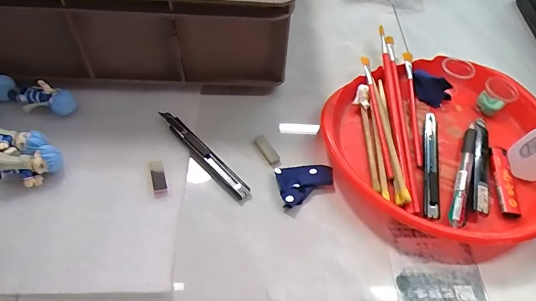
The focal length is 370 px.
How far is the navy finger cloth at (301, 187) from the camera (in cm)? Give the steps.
Edge pixels: (276, 182), (333, 182)
Actual size across the line of sight: about 5.8 cm
Size in pixels = 333 - 276 = 57 px
Distance = focal length * actual size / size in pixels = 370 * 5.8 / 57 = 37.6 cm
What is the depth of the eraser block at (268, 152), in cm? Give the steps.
Edge pixels: (257, 136), (277, 164)
Actual size across the line of sight: about 3.8 cm
Size in pixels = sqrt((277 - 257)^2 + (164 - 136)^2) = 34 px
Distance = focal length * actual size / size in pixels = 370 * 3.8 / 34 = 41.4 cm
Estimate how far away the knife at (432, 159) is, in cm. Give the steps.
Edge pixels: (430, 112), (431, 219)
Actual size across the line of sight: about 11.4 cm
Size in pixels = sqrt((431 - 430)^2 + (219 - 112)^2) = 107 px
Distance = focal length * actual size / size in pixels = 370 * 11.4 / 107 = 39.4 cm
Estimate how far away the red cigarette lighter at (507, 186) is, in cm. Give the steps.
Edge pixels: (496, 147), (512, 217)
Actual size across the line of sight: about 7.5 cm
Size in pixels = sqrt((512 - 496)^2 + (217 - 147)^2) = 72 px
Distance = focal length * actual size / size in pixels = 370 * 7.5 / 72 = 38.5 cm
